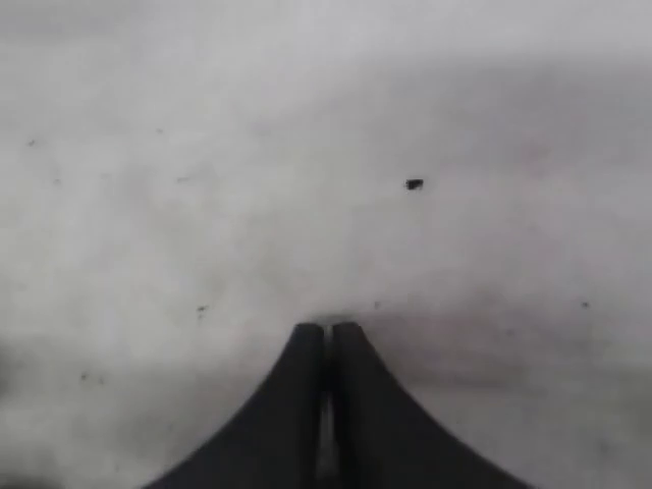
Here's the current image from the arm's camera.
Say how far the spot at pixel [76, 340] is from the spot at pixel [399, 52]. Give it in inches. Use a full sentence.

A straight line from the spot at pixel [76, 340] to the spot at pixel [399, 52] would be 4.2 in long.

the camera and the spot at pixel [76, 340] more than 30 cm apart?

no

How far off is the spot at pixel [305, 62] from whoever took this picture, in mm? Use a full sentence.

In this image, the depth of the spot at pixel [305, 62] is roughly 121 mm.

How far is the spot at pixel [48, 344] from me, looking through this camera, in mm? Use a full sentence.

The range from the camera to the spot at pixel [48, 344] is 126 mm.

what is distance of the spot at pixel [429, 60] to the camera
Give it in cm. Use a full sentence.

Along the camera's viewing axis, the spot at pixel [429, 60] is 11.9 cm out.

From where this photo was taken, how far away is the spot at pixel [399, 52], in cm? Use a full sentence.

Along the camera's viewing axis, the spot at pixel [399, 52] is 12.0 cm out.

